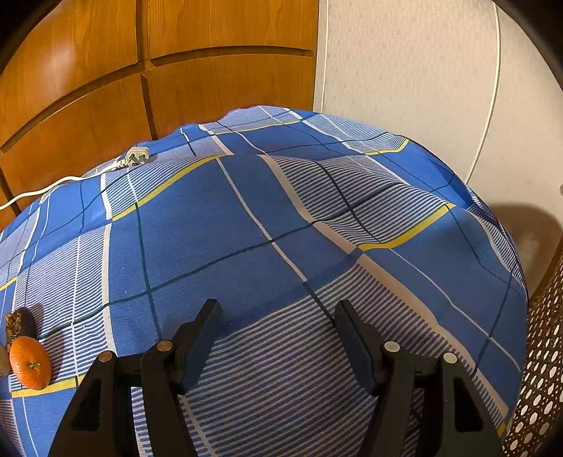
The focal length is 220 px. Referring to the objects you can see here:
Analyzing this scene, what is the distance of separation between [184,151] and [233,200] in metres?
0.165

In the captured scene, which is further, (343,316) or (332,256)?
(332,256)

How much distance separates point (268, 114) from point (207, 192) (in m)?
0.298

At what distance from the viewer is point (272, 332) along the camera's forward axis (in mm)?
113

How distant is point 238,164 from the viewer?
190mm

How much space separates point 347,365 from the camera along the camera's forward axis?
9.9cm

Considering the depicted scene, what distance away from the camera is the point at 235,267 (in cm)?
14.4

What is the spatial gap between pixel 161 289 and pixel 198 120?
0.384 m

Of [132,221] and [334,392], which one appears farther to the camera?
[132,221]

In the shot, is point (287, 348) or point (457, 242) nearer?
point (287, 348)

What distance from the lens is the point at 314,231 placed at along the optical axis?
0.547 ft

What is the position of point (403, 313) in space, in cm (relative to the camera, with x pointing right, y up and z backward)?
(7.0, -3.7, -10.1)

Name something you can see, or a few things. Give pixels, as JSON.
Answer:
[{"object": "loose orange", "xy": [30, 362]}]

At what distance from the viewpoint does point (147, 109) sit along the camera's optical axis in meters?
0.292

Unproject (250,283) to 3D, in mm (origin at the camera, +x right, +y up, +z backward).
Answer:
(-17, -24, -136)

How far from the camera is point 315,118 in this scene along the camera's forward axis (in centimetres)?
36.0

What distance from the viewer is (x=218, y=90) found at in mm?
345

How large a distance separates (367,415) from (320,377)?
1.37 inches
